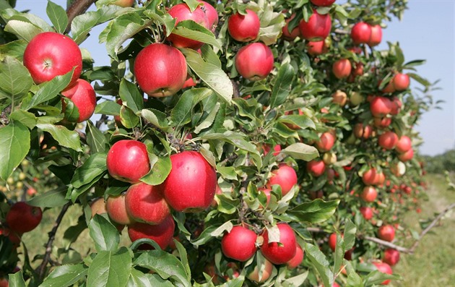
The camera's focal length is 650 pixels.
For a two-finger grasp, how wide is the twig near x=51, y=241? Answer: 0.8 cm
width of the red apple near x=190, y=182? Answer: 7.5 cm
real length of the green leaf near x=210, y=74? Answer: 8.7 cm
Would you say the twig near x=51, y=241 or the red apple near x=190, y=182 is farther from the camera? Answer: The twig
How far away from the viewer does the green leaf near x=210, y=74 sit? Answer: 82.5 cm
